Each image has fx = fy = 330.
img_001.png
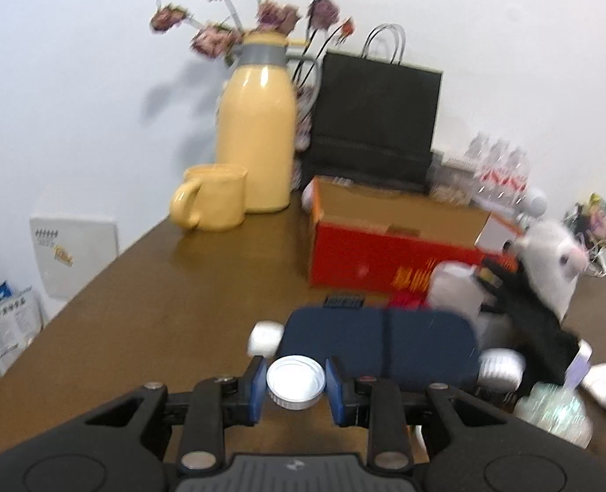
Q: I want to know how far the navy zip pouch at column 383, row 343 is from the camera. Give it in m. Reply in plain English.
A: The navy zip pouch at column 383, row 343 sits 0.203 meters from the camera.
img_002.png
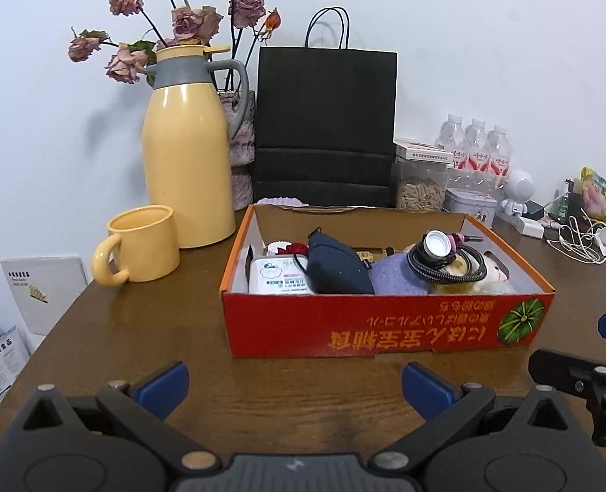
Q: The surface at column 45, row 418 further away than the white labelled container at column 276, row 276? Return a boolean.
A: false
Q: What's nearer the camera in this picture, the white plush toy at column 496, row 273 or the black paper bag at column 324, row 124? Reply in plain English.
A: The nearer to the camera, of the white plush toy at column 496, row 273 and the black paper bag at column 324, row 124, is the white plush toy.
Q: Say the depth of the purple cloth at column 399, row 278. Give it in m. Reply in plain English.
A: The distance from the camera to the purple cloth at column 399, row 278 is 0.337 meters.
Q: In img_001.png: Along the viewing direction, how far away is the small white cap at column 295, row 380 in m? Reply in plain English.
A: From where the picture was taken, the small white cap at column 295, row 380 is about 0.132 meters away.
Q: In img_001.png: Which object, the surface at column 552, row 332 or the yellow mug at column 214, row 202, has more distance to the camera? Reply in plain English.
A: Of the two, the surface at column 552, row 332 and the yellow mug at column 214, row 202, the farther is the yellow mug at column 214, row 202.
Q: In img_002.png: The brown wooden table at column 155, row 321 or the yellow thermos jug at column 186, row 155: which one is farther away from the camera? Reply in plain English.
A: Checking the brown wooden table at column 155, row 321 against the yellow thermos jug at column 186, row 155, the farther from the camera turns out to be the yellow thermos jug.
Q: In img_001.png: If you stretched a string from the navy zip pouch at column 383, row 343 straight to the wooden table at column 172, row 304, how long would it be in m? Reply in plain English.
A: Straight-line distance, the navy zip pouch at column 383, row 343 to the wooden table at column 172, row 304: 0.191 meters.
